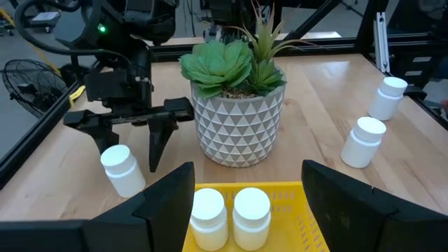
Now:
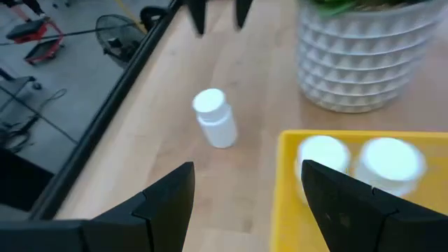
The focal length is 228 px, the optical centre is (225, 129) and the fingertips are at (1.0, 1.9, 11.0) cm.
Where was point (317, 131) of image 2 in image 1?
[206, 185]
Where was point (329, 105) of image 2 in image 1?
[220, 161]
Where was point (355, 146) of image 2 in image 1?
[234, 195]
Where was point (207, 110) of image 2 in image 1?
[113, 164]
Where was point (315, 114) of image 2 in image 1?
[213, 168]
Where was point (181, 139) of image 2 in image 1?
[89, 193]
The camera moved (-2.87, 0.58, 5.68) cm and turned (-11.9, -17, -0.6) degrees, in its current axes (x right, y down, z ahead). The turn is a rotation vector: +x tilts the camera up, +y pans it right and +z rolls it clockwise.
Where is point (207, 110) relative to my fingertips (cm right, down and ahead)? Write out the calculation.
In image 1: (113, 164)
Lens distortion: small
Corrected for the turn = (113, 164) rotated by (11.9, 17, 0.6) degrees = (189, 114)
Shift in x = 189 - 207 = -18 px
Pixels from centre = 189 - 225 = -36 px
Depth = (focal length * move right - pixels from centre * move ahead) / shift = (228 * (-2.87) - (-36) * 5.68) / (-18) = (-654.36 - (-204.48)) / (-18) = -449.88 / (-18) = 25.0 cm
Right of the camera = (x - centre x) * depth / focal length = (207 - 225) * 25.0 / 228 = -2.0 cm
Down from the camera = (y - centre y) * depth / focal length = (110 - 129) * 25.0 / 228 = -2.1 cm
From the fingertips = (right, down, depth) - fingertips = (-2.0, -2.1, 25.0) - (1.0, 1.9, 11.0) = (-3.0, -4.0, 14.0) cm
If I closed now, would that point be between the fingertips? no
